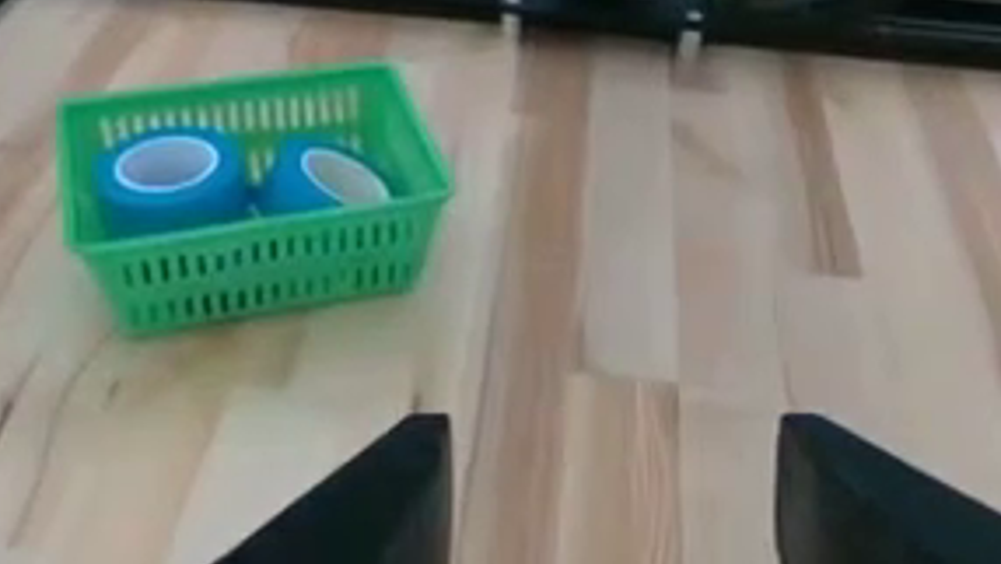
From the green basket at (250, 267) to the tape at (173, 180): what is the 3D move in camera-relative left/right, up/down and forward/back? (in centimeters) Positive means right and down and forward. [-3.9, -3.7, 2.5]
Is the width of the tape greater than 3 cm? Write 1 for yes and 0 for no. 1
